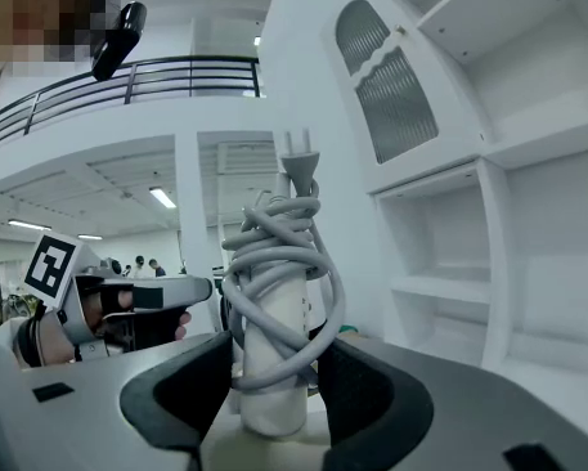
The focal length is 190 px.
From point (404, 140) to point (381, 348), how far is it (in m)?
0.45

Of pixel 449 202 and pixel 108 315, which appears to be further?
pixel 449 202

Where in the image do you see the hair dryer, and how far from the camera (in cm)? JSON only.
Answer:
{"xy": [279, 411], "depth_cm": 7.5}

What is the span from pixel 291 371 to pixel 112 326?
197 millimetres

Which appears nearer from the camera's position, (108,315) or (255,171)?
(108,315)

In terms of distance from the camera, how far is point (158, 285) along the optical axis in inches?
5.95

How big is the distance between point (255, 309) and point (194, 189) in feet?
5.51

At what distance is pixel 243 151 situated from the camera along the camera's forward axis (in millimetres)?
2297

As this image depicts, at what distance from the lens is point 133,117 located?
128.2cm

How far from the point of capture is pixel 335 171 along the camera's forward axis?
103.2 cm

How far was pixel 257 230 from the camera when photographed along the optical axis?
9.7 cm

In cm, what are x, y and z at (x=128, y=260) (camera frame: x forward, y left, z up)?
(370.8, 394.3, -58.4)

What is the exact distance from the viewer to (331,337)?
3.20 inches

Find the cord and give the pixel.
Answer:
(251, 237)

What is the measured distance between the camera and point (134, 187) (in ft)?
7.99

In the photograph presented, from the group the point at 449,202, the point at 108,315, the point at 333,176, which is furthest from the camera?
the point at 333,176

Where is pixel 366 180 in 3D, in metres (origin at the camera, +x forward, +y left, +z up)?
(0.508, -0.196, 0.148)

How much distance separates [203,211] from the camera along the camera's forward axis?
1520 mm

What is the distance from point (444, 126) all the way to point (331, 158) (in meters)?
0.79
